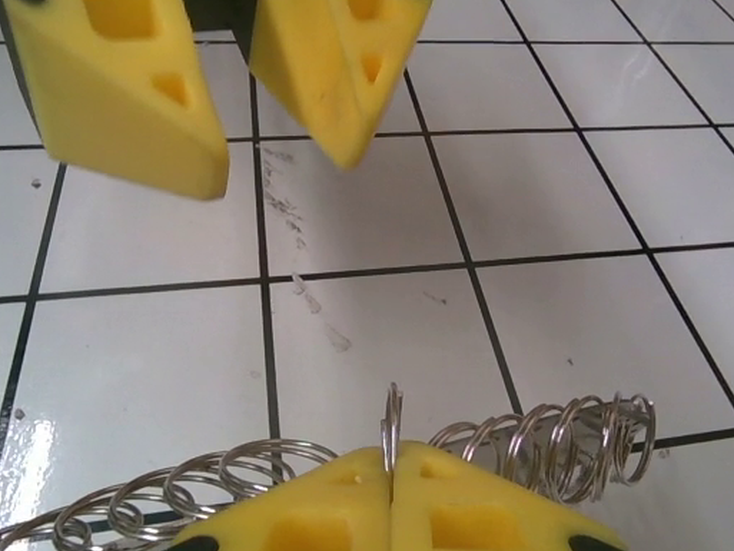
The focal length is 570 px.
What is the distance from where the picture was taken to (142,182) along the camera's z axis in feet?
0.340

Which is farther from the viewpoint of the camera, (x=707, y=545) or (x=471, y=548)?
(x=707, y=545)

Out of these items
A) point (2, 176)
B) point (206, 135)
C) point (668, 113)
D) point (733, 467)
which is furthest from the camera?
point (668, 113)

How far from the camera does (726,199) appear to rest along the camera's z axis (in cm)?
32.8

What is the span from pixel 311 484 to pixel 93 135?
6.9cm

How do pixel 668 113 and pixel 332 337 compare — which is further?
pixel 668 113

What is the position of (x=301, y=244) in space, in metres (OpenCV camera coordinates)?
(-0.032, -0.016, 0.279)

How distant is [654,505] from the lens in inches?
8.51

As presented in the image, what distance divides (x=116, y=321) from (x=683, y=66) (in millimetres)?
422

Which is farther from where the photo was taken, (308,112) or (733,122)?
(733,122)

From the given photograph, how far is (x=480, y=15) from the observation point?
43.1 centimetres

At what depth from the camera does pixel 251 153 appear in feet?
1.031

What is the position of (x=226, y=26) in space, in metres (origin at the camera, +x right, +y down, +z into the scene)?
(-0.040, -0.071, 0.160)

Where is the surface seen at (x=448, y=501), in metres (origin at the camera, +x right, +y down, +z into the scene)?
(0.010, 0.029, 0.071)

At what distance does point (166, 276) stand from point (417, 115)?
0.597ft

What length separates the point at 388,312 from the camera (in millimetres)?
259

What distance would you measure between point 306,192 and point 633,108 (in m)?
0.235

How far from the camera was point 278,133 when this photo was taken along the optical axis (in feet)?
1.070

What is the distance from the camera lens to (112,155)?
0.330ft

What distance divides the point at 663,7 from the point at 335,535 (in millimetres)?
538

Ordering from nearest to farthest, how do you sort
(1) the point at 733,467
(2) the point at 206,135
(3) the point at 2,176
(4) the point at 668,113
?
(2) the point at 206,135 → (1) the point at 733,467 → (3) the point at 2,176 → (4) the point at 668,113

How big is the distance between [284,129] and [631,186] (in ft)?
0.678

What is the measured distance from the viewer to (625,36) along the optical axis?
1.417ft
